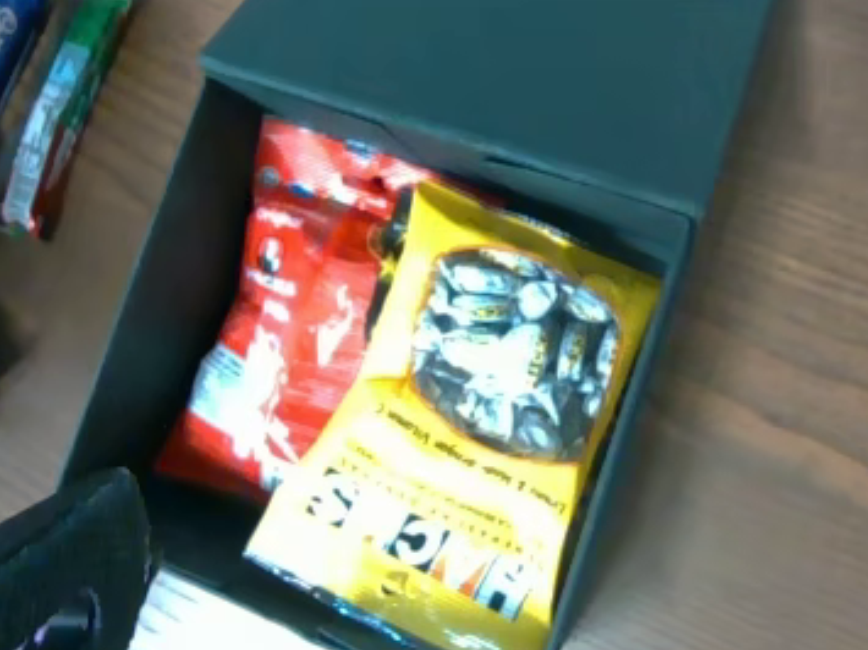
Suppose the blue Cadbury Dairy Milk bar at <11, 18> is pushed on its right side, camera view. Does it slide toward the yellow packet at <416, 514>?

no

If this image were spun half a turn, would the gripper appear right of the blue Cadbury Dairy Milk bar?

no

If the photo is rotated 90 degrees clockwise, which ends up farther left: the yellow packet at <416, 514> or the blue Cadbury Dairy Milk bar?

the yellow packet

